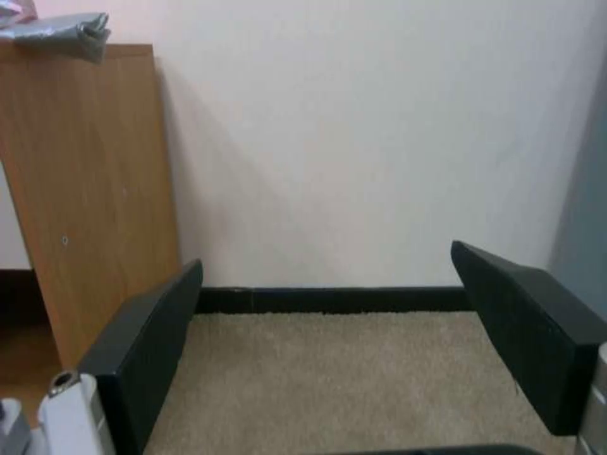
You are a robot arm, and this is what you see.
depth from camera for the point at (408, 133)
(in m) About 0.600 meters
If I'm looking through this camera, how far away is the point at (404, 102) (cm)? About 58.3 centimeters
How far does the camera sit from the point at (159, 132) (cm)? About 56.3 centimeters
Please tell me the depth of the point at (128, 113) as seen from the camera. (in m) About 0.460 meters
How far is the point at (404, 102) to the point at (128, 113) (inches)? About 18.8 inches
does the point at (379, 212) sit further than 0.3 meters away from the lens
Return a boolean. True
